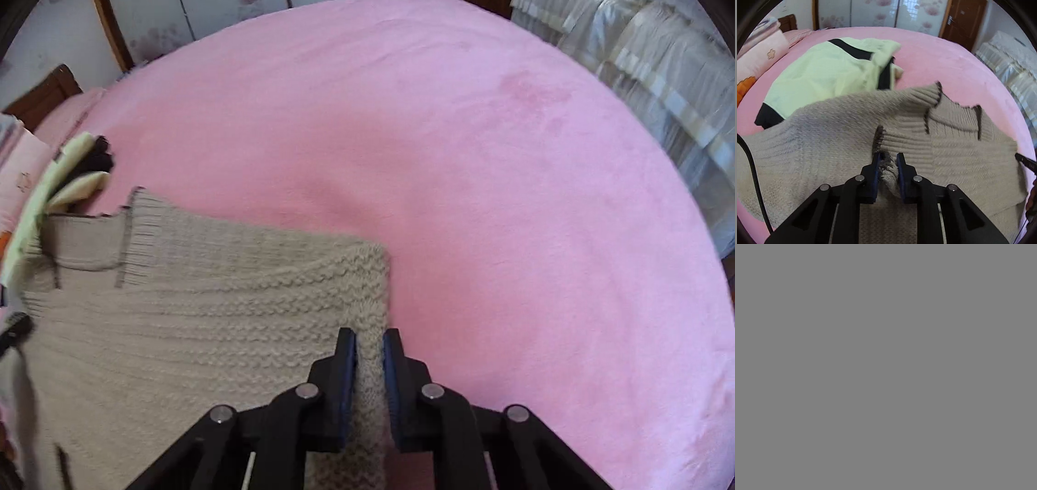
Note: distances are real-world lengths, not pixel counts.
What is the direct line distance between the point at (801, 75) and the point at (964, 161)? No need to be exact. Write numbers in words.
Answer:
Thirteen inches.
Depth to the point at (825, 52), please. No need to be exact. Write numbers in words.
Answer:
Eight inches.
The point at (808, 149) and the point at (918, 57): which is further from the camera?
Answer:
The point at (918, 57).
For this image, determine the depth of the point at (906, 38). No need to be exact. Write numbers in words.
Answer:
Twenty-one inches.
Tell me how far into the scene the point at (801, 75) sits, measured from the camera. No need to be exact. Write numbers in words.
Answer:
Seven inches.
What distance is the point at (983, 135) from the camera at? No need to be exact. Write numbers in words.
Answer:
Seven inches.
